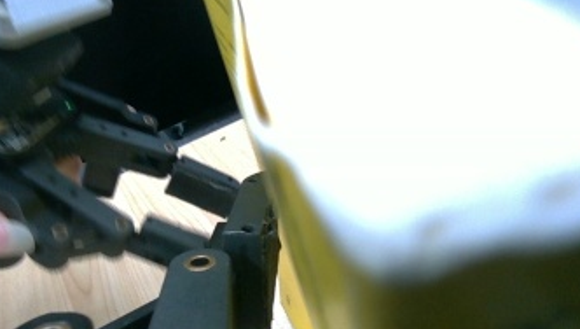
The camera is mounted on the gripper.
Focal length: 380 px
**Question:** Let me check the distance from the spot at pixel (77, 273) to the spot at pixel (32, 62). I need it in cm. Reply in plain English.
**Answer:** The real-world distance between the spot at pixel (77, 273) and the spot at pixel (32, 62) is approximately 21.7 cm.

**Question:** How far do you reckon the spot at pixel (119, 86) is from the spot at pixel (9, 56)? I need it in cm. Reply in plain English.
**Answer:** The segment joining the spot at pixel (119, 86) and the spot at pixel (9, 56) has a length of 126.4 cm.

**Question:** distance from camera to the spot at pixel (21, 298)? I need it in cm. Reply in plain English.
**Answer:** The image puts the spot at pixel (21, 298) at a depth of 29.8 cm.

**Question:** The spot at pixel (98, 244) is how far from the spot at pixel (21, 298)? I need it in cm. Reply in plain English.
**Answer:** A string stretched from the spot at pixel (21, 298) to the spot at pixel (98, 244) would measure 20.8 cm.

